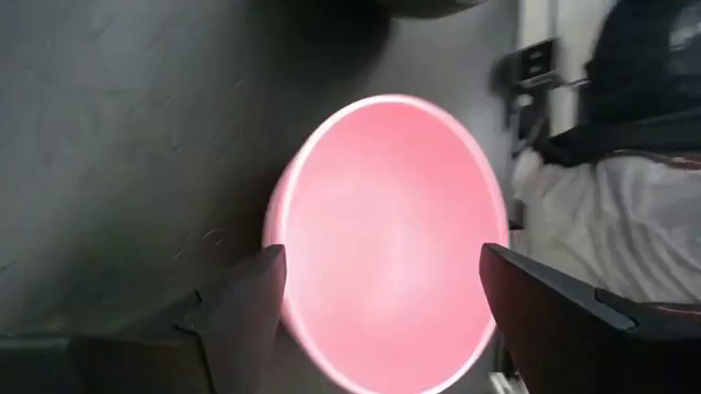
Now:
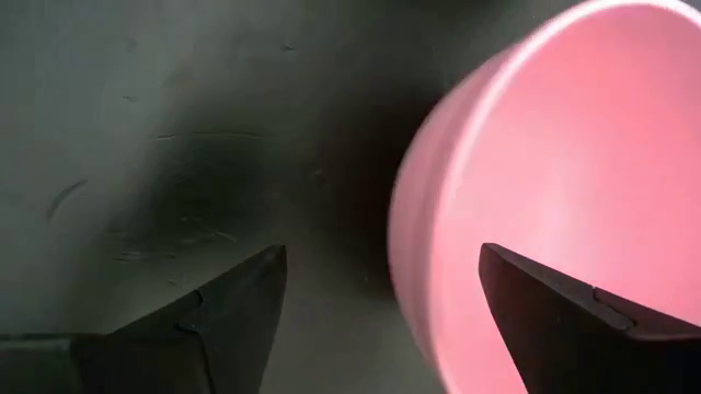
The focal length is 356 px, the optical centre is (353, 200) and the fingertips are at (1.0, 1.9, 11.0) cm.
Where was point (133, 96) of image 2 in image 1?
[49, 195]
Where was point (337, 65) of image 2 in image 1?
[214, 153]
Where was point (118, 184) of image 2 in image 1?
[41, 262]
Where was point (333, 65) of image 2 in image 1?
[211, 154]
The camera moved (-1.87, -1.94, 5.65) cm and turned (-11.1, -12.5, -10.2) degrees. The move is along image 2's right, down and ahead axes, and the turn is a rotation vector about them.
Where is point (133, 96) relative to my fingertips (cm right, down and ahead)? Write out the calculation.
Match in image 1: (49, 195)
Lens distortion: small
With the camera's turn undone = (49, 195) rotated by (11.1, 12.5, 10.2) degrees = (167, 89)
Shift in x = 167 - 133 = 34 px
Pixels from centre = 167 - 353 = -186 px
Depth = (focal length * move right - pixels from centre * move ahead) / shift = (356 * (-1.87) - (-186) * 5.65) / 34 = (-665.72 - (-1050.9)) / 34 = 385.18 / 34 = 11.3 cm
Right of the camera = (x - centre x) * depth / focal length = (133 - 353) * 11.3 / 356 = -7.0 cm
Down from the camera = (y - centre y) * depth / focal length = (96 - 200) * 11.3 / 356 = -3.3 cm
From the fingertips = (right, down, depth) - fingertips = (-7.0, -3.3, 11.3) - (1.0, 1.9, 11.0) = (-8.0, -5.2, 0.3) cm
Between the fingers? no
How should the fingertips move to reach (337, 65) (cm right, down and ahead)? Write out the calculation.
Match in image 1: (214, 153)
Lens distortion: small
With the camera's turn undone = (214, 153) rotated by (11.1, 12.5, 10.2) degrees = (309, 68)
Shift in x = 309 - 337 = -28 px
Pixels from centre = 309 - 353 = -44 px
Depth = (focal length * move right - pixels from centre * move ahead) / shift = (356 * (-1.87) - (-44) * 5.65) / (-28) = (-665.72 - (-248.6)) / (-28) = -417.12 / (-28) = 14.9 cm
Right of the camera = (x - centre x) * depth / focal length = (337 - 353) * 14.9 / 356 = -0.7 cm
Down from the camera = (y - centre y) * depth / focal length = (65 - 200) * 14.9 / 356 = -5.7 cm
From the fingertips = (right, down, depth) - fingertips = (-0.7, -5.7, 14.9) - (1.0, 1.9, 11.0) = (-1.7, -7.6, 3.9) cm
Between the fingers? no
